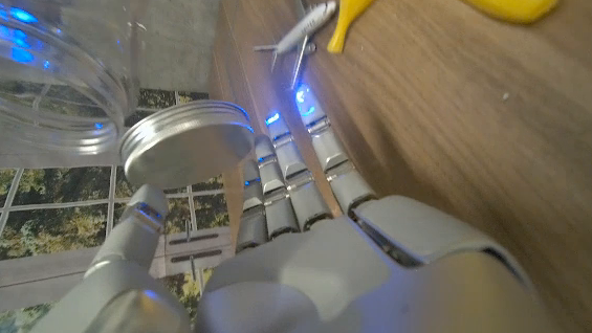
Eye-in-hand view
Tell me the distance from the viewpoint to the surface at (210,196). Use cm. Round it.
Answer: About 71 cm from the camera.
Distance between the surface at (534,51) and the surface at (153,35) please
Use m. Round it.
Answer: Best guess: 0.94 m.
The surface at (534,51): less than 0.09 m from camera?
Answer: No
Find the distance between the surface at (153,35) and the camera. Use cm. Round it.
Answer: Roughly 77 cm from the viewpoint.
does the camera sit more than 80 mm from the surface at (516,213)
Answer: Yes
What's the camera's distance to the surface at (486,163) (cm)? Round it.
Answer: Roughly 16 cm from the viewpoint.
